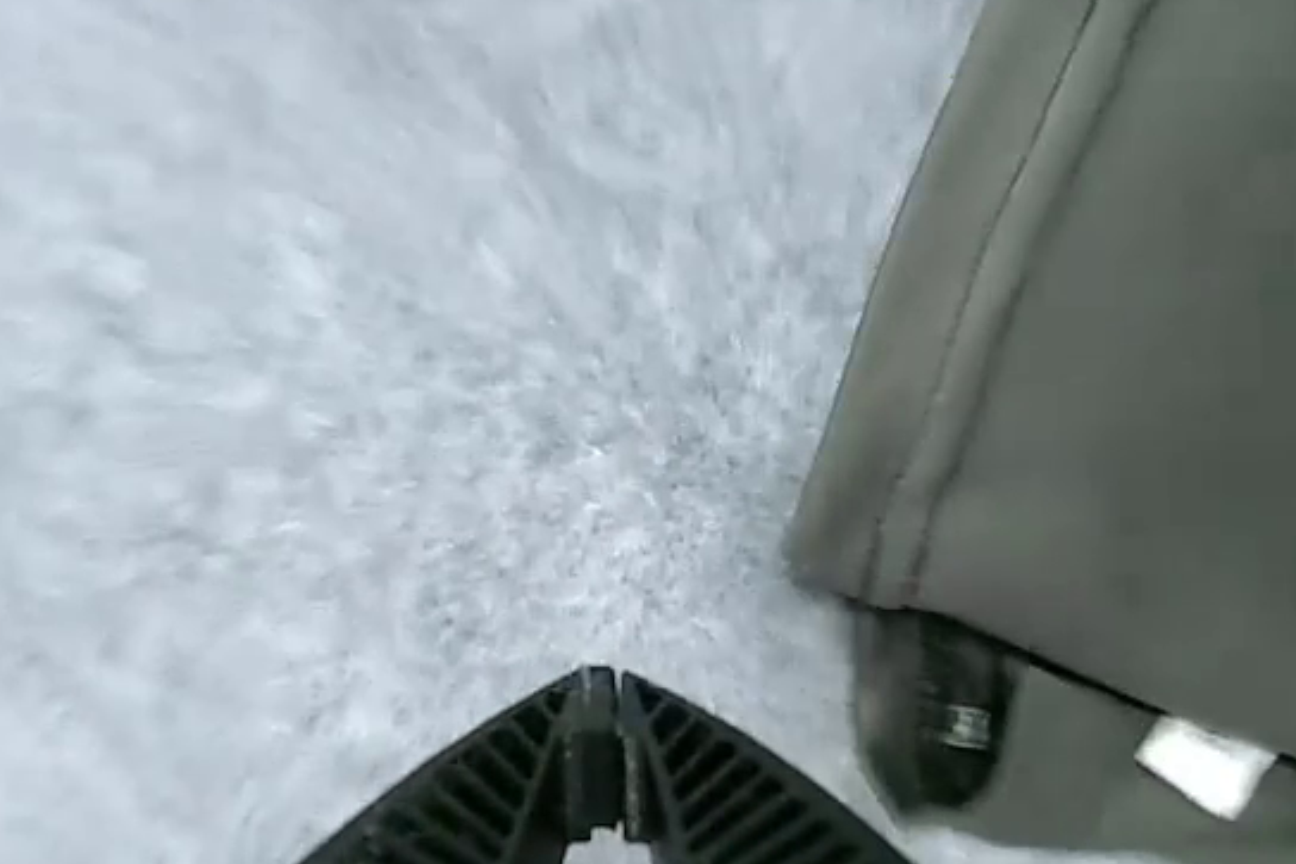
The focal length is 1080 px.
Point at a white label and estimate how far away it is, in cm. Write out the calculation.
Location: (1209, 765)
Endpoints: (1147, 736), (1253, 789)
Apparent size = sqrt((1253 - 1147)**2 + (789 - 736)**2) = 119 px
True size ~ 2.0 cm
Distance from the camera = focal length * true size / apparent size = 1080 * 2.0 / 119 = 18.2 cm
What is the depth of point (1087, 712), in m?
0.169
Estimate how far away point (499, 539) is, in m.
0.163
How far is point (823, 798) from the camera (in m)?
0.101
